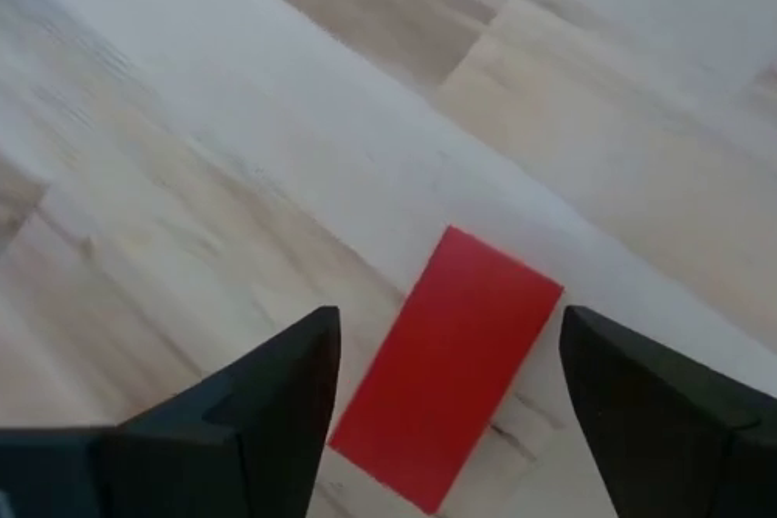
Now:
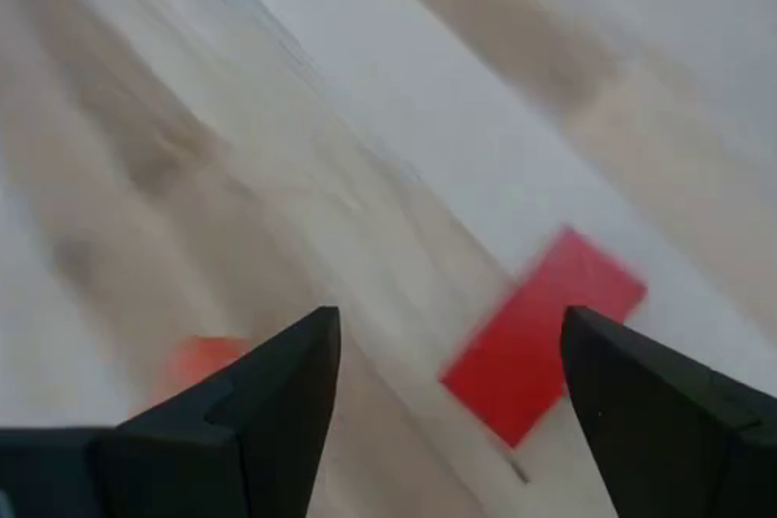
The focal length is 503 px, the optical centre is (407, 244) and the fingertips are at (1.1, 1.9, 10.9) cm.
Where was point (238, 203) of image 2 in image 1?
[80, 261]
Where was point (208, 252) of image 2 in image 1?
[57, 325]
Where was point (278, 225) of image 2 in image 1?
[130, 280]
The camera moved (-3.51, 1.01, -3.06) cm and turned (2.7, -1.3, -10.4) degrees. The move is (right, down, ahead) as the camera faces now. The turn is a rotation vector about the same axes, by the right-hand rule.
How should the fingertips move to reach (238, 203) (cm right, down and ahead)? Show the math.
In image 1: (80, 261)
Lens distortion: small
With the camera's turn undone = (80, 261) rotated by (-2.7, 1.3, 10.4) degrees = (96, 227)
Shift in x = 96 − 238 = -142 px
Pixels from centre = 96 − 407 = -311 px
Depth = (focal length × move right − pixels from centre × move ahead) / shift = (503 × (-3.51) − (-311) × (-3.06)) / (-142) = (-1765.53 − 951.66) / (-142) = -2717.19 / (-142) = 19.1 cm
Right of the camera = (x − centre x) × depth / focal length = (238 − 407) × 19.1 / 503 = -6.4 cm
Down from the camera = (y − centre y) × depth / focal length = (203 − 244) × 19.1 / 503 = -1.6 cm
Offset = (right, down, depth) − fingertips = (-6.4, -1.6, 19.1) − (1.1, 1.9, 10.9) = (-7.5, -3.5, 8.2) cm
Between the fingers? no
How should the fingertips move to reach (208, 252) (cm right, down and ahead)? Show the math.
In image 1: (57, 325)
Lens distortion: small
With the camera's turn undone = (57, 325) rotated by (-2.7, 1.3, 10.4) degrees = (61, 285)
Shift in x = 61 − 208 = -147 px
Pixels from centre = 61 − 407 = -346 px
Depth = (focal length × move right − pixels from centre × move ahead) / shift = (503 × (-3.51) − (-346) × (-3.06)) / (-147) = (-1765.53 − 1058.76) / (-147) = -2824.29 / (-147) = 19.2 cm
Right of the camera = (x − centre x) × depth / focal length = (208 − 407) × 19.2 / 503 = -7.6 cm
Down from the camera = (y − centre y) × depth / focal length = (252 − 244) × 19.2 / 503 = 0.3 cm
Offset = (right, down, depth) − fingertips = (-7.6, 0.3, 19.2) − (1.1, 1.9, 10.9) = (-8.7, -1.6, 8.3) cm
Between the fingers? no
